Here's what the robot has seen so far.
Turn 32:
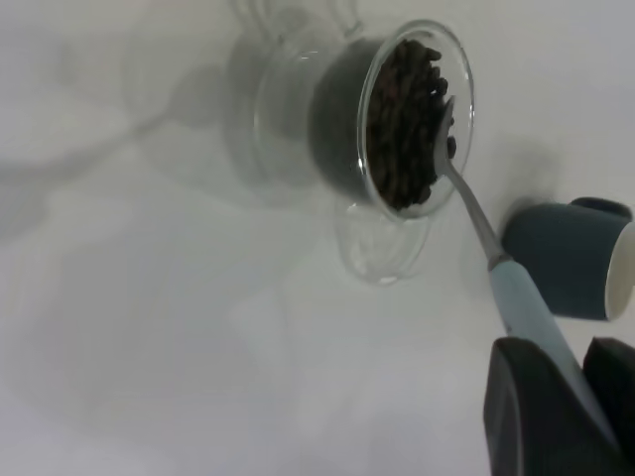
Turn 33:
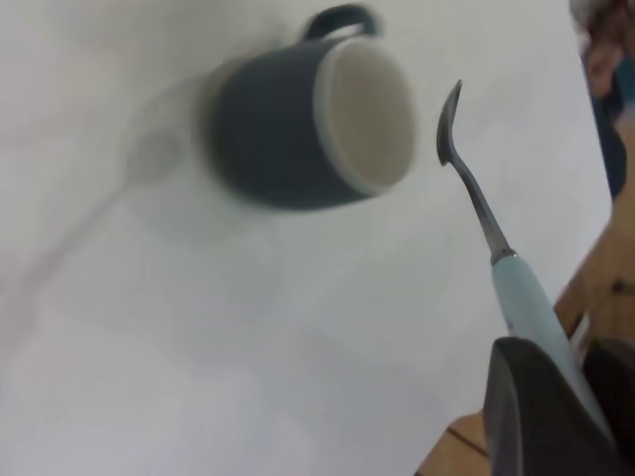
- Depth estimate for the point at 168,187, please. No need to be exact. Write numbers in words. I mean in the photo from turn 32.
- Twenty-eight centimetres
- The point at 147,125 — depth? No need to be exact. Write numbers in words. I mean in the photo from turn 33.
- Thirty-three centimetres
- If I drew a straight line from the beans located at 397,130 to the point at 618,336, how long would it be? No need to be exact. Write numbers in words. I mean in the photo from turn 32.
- Sixty-seven centimetres
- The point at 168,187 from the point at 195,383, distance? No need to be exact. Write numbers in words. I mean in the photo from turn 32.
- Ten centimetres
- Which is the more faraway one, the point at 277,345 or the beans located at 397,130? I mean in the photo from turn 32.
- The point at 277,345
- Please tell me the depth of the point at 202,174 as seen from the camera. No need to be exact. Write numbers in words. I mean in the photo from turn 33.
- Thirty-five centimetres
